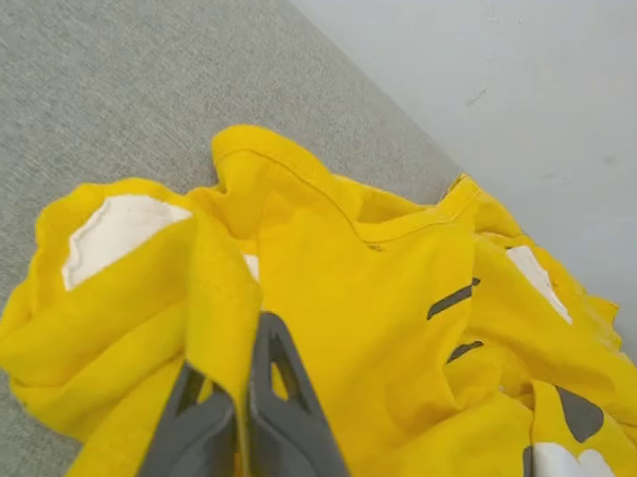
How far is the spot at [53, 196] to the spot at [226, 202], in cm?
Approximately 6 cm.
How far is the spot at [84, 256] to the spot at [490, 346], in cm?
Approximately 18 cm.
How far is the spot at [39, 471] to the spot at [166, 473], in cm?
Approximately 8 cm.
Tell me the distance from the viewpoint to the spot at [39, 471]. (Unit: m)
0.13 m from the camera.
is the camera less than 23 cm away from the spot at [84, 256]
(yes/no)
Yes
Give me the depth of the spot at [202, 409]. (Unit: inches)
Roughly 3 in.
